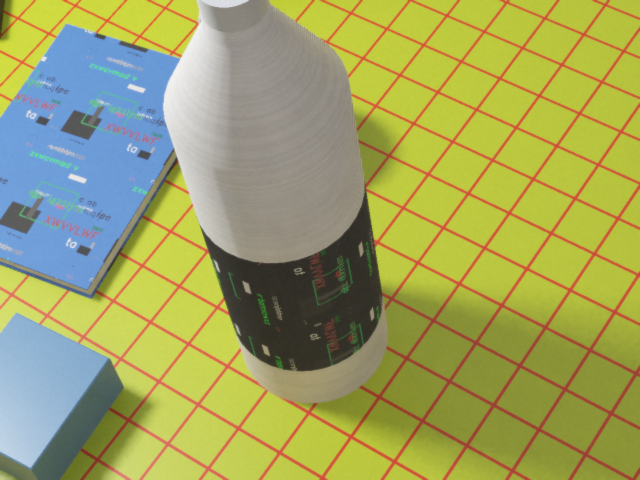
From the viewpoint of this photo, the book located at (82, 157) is 96.7 cm away.
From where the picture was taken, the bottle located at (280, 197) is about 68.9 cm away.
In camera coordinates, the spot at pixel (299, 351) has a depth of 81.2 cm.
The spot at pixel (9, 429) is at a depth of 83.6 cm.
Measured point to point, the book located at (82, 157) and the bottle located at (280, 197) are 31.2 cm apart.
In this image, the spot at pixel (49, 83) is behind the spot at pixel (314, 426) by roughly 14.8 cm.
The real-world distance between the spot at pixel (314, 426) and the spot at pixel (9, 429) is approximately 17.3 cm.
